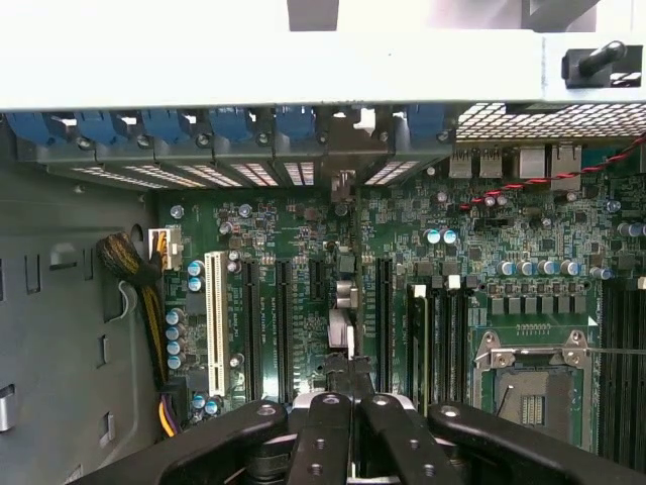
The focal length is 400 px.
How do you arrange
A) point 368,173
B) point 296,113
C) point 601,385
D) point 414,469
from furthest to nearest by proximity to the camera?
point 601,385
point 368,173
point 296,113
point 414,469

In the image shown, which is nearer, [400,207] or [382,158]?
[382,158]

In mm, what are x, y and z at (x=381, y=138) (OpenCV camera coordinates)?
(20, -37, 134)

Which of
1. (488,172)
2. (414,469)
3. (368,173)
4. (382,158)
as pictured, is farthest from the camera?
(488,172)

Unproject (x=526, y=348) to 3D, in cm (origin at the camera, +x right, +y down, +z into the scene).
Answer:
(12.8, 6.3, 24.7)

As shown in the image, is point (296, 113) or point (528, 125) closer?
point (296, 113)

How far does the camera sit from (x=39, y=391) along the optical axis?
14.5 cm

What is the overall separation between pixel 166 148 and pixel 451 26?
0.212 m

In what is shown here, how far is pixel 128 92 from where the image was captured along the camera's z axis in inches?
3.65

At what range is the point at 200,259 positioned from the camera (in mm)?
243

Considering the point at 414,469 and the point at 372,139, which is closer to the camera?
the point at 414,469

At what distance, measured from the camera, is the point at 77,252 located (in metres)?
0.169

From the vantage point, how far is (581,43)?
0.312ft

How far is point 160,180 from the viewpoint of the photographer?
0.192m

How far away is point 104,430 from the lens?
0.189 m

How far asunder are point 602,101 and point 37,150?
6.65 inches

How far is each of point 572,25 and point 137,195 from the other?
0.292 meters

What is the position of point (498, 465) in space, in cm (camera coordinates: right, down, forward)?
(4.0, 5.0, 9.0)

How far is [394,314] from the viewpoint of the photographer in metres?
0.247

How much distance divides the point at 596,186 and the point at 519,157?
0.069 metres

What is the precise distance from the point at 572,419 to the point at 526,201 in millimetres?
143

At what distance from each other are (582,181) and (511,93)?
19.1cm

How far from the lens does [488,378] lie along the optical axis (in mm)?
249
